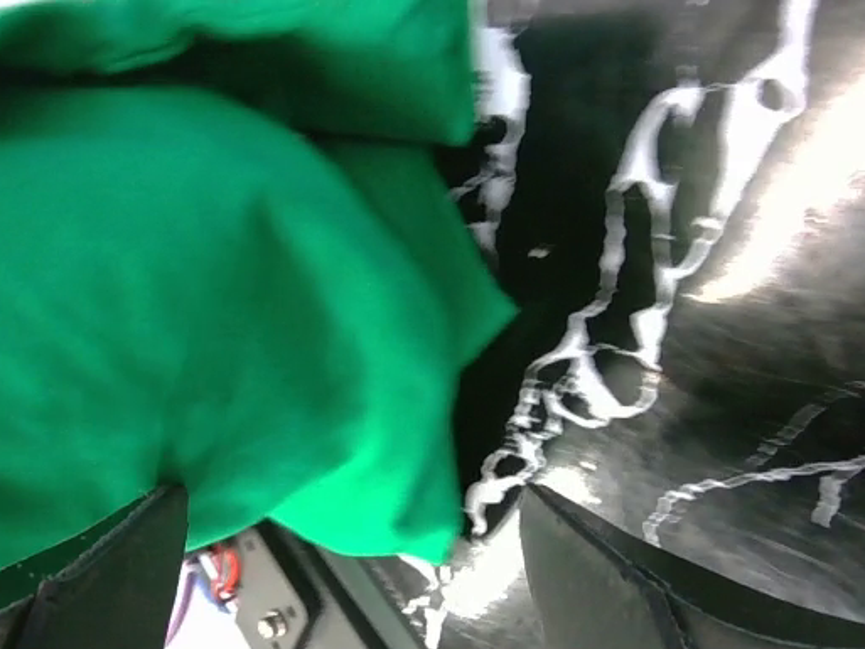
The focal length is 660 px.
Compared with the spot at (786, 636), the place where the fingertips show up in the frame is higher.
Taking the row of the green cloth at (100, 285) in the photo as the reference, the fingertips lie below it.
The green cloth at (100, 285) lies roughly 6.9 centimetres from the fingertips.
